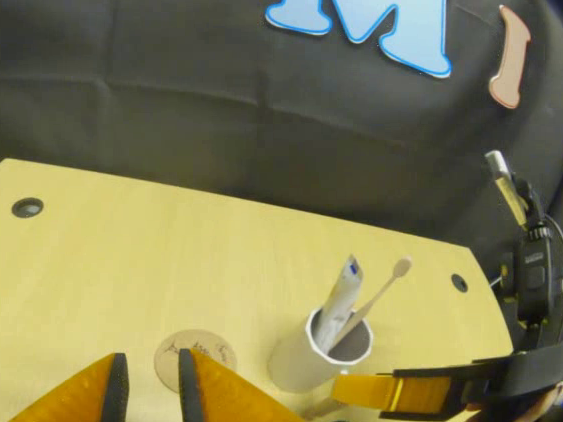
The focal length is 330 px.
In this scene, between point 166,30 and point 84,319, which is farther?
point 166,30

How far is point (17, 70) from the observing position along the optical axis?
1.460ft

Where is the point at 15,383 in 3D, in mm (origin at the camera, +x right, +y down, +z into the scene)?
(-237, 205, 186)

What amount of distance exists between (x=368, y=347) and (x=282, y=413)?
235 mm

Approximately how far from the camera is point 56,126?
546 millimetres

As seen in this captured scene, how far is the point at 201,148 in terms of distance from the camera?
63.5 cm

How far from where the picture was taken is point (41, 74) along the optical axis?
0.47m

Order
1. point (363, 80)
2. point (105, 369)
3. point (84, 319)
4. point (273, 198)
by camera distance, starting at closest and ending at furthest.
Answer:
point (105, 369), point (84, 319), point (363, 80), point (273, 198)

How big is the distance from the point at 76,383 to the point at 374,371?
396 millimetres

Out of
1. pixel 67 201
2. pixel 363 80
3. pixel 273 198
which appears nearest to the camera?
pixel 67 201

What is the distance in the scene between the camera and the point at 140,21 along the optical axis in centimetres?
46.6

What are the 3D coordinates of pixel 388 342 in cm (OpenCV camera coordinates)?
(18.3, 21.1, 42.8)

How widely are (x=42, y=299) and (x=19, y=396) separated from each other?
144 mm

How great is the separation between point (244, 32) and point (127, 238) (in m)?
0.48

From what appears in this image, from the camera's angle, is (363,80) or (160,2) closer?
(160,2)

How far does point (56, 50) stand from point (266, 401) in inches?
28.39

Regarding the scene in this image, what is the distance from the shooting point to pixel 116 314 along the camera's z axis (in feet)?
1.03

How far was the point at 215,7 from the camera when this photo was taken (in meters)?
0.48

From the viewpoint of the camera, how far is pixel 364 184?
717mm

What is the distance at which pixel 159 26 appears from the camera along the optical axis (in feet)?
1.58

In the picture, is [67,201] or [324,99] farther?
[324,99]

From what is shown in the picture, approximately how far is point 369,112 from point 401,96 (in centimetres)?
9.1

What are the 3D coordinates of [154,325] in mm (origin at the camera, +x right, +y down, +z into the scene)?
(-137, 153, 325)
